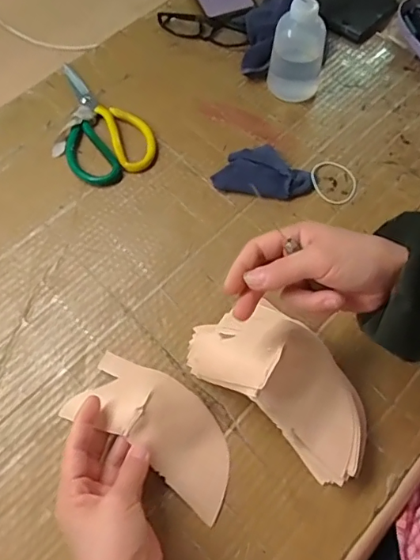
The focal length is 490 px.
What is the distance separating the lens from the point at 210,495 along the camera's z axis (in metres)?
0.42

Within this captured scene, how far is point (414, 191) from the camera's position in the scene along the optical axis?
0.55 metres

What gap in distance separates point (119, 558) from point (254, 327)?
19.7 centimetres

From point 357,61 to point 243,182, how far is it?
266 millimetres

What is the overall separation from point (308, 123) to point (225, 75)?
0.13m

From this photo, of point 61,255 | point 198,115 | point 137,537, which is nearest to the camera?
point 137,537

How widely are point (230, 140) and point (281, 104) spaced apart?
88 millimetres

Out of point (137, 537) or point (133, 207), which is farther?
point (133, 207)

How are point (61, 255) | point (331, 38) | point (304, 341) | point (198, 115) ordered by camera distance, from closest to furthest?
point (304, 341), point (61, 255), point (198, 115), point (331, 38)

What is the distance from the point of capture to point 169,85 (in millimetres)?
626

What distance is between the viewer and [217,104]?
0.61 metres

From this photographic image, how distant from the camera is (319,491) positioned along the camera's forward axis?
42.5 centimetres

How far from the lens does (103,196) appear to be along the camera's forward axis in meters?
0.56

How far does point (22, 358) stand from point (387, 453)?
0.34 metres

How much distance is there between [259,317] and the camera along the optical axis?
0.45 m

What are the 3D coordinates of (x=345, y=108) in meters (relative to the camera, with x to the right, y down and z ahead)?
(0.172, -0.218, 0.600)

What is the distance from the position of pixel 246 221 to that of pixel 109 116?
8.63 inches

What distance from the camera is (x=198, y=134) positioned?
58.6cm

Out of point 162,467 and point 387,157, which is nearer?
point 162,467

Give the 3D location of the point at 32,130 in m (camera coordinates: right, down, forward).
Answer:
(-0.216, -0.185, 0.597)

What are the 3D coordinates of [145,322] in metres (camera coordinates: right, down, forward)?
(-0.062, 0.040, 0.491)

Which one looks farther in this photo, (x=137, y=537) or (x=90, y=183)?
(x=90, y=183)

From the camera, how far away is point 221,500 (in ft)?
1.39
